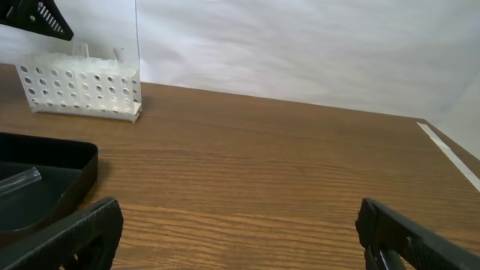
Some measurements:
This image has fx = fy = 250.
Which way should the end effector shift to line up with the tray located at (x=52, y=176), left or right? left
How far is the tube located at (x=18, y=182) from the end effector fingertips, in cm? 32.8
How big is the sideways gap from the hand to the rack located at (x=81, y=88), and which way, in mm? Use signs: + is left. +291
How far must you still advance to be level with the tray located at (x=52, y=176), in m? 0.148
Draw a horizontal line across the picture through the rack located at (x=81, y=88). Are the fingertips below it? yes
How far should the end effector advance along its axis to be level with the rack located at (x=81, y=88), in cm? 30.5
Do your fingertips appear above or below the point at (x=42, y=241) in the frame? above
